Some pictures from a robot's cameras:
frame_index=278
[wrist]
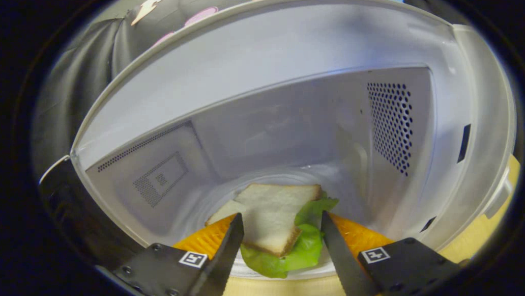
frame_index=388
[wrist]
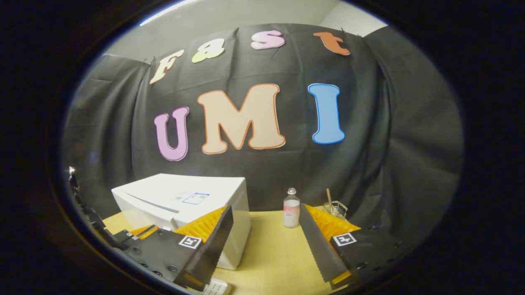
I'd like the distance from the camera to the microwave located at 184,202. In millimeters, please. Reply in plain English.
Along the camera's viewing axis, the microwave located at 184,202 is 235 millimetres out.

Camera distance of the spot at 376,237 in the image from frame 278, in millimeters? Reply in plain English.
The camera depth at the spot at 376,237 in the image from frame 278 is 79 millimetres.

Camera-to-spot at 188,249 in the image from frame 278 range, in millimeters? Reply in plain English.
Measured from the camera, the spot at 188,249 in the image from frame 278 is 82 millimetres away.

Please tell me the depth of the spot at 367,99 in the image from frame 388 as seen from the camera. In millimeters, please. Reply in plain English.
Measured from the camera, the spot at 367,99 in the image from frame 388 is 471 millimetres away.

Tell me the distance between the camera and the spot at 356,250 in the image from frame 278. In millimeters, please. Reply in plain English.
The camera's distance to the spot at 356,250 in the image from frame 278 comes out to 70 millimetres.

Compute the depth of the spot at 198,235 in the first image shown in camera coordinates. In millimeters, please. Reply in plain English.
Seen from the camera, the spot at 198,235 in the first image shown lies at a depth of 103 millimetres.

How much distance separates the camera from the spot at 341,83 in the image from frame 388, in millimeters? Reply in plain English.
In camera coordinates, the spot at 341,83 in the image from frame 388 has a depth of 484 millimetres.

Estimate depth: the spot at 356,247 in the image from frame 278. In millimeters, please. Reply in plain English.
The camera is separated from the spot at 356,247 in the image from frame 278 by 74 millimetres.

